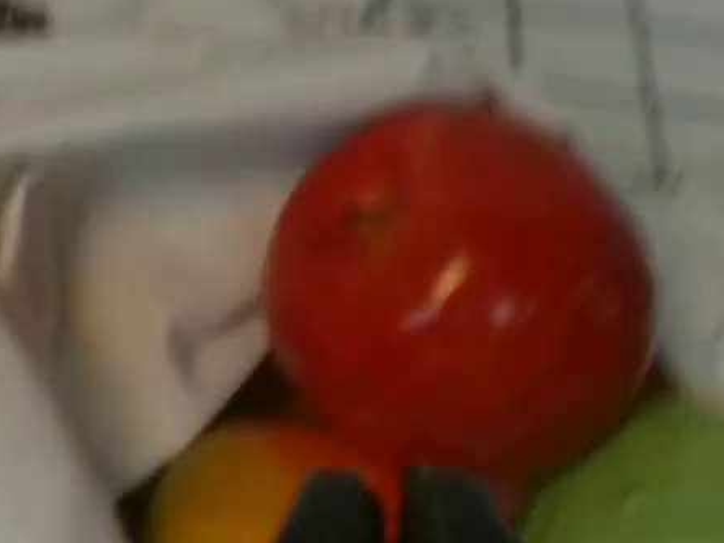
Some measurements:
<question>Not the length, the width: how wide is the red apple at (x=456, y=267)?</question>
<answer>7.9 cm.</answer>
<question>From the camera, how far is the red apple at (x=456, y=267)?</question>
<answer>27.5 cm.</answer>
